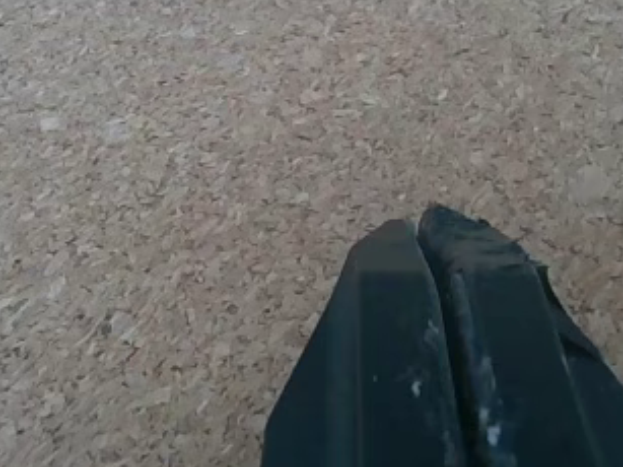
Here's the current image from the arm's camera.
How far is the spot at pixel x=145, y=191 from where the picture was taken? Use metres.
around 0.121 metres
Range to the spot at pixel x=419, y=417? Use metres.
around 0.061 metres
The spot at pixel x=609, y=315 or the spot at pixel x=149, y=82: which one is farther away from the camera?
the spot at pixel x=149, y=82
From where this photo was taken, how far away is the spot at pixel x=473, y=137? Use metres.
around 0.120 metres
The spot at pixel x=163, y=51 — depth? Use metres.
around 0.140 metres
